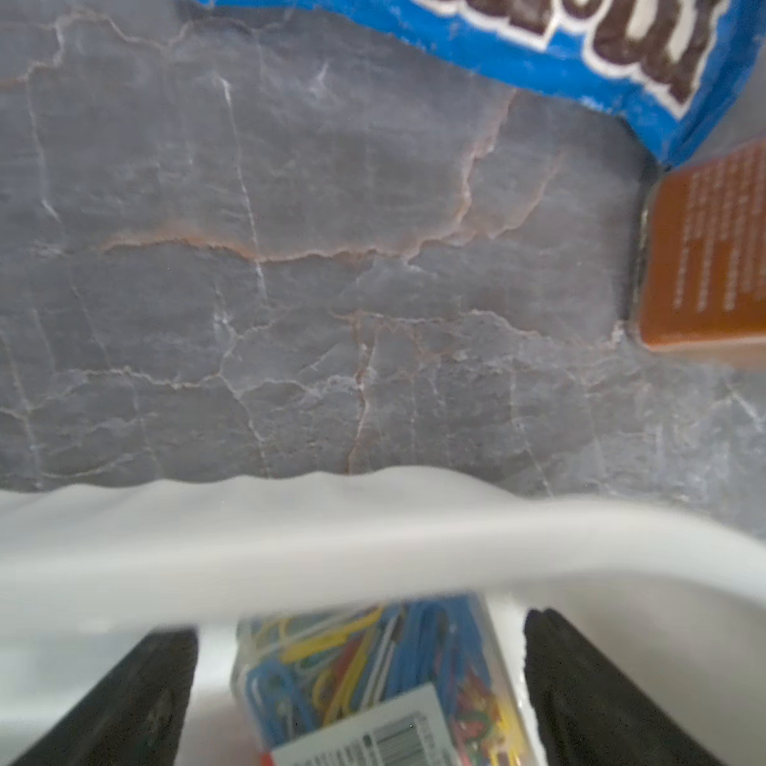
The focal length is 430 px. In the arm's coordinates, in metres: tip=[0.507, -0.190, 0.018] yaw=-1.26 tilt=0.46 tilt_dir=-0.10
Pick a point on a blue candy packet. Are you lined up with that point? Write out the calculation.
Blue candy packet: at (654, 62)
Going straight down, the gripper lands at: (359, 630)
Offset right in the picture ≈ 0.062 m
Offset up in the picture ≈ 0.115 m
Picture right, in the arm's axes = (cos(yaw), sin(yaw)) = (cos(-1.26), sin(-1.26)) = (0.306, -0.952)
Picture up, in the arm's axes = (-sin(yaw), cos(yaw)) = (0.952, 0.306)
Move = offset right × picture right + offset up × picture up = 0.062 × (0.306, -0.952) + 0.115 × (0.952, 0.306) = (0.128, -0.024) m
Target = tip + move = (0.507, -0.190) + (0.128, -0.024) = (0.635, -0.214) m
Distance to move = √(0.128² + (-0.024)²) = 0.130 m
Lined up (within 0.02 m)? 0.130 ≥ 0.02, so no
